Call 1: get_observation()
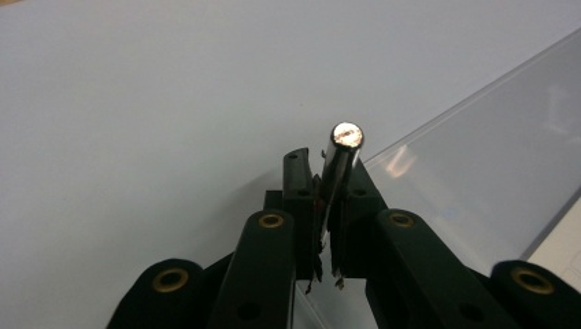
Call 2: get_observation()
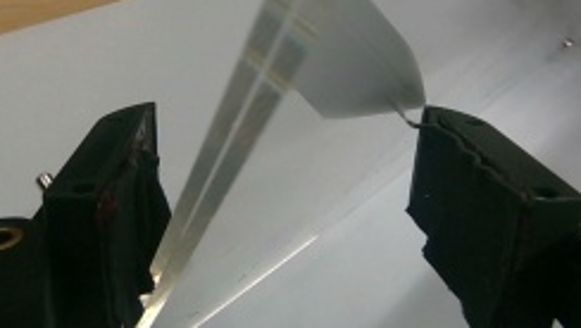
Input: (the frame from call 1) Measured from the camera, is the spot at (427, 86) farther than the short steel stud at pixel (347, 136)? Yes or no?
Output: yes
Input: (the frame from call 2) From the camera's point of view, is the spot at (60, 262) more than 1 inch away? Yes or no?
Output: yes
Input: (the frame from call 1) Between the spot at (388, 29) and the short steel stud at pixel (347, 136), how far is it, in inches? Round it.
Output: Approximately 6 inches.
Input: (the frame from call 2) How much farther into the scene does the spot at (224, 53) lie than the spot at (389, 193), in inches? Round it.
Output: I'd say 2 inches.
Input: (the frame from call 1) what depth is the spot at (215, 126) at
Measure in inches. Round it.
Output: The spot at (215, 126) sits about 5 inches away.
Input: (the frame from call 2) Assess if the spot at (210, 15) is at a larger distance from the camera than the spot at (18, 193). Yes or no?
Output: yes
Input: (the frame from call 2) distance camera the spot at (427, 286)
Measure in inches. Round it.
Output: 8 inches from the camera.
